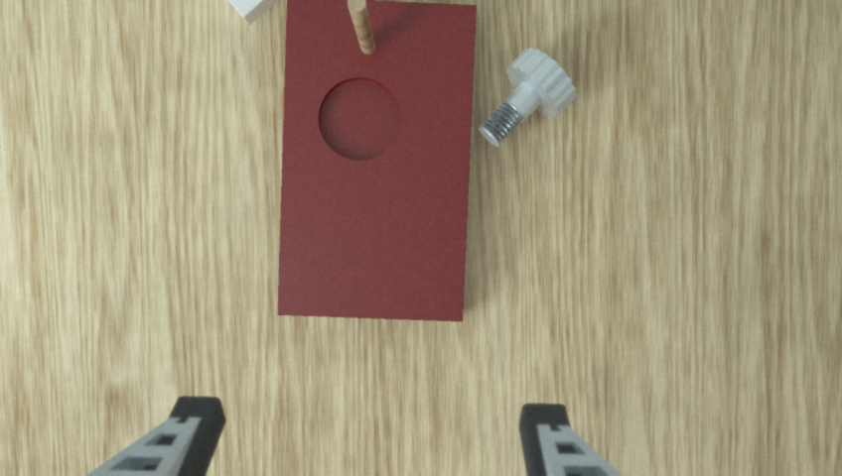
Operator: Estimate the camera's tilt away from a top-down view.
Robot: 2 deg
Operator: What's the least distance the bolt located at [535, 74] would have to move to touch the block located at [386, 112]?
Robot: 0.4 centimeters
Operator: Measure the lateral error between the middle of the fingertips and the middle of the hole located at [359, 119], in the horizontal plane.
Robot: 9.9 centimeters
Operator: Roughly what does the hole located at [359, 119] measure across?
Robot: 4.5 centimeters
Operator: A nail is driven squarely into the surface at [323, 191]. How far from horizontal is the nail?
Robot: 90 deg
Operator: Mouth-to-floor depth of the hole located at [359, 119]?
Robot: 0.6 centimeters
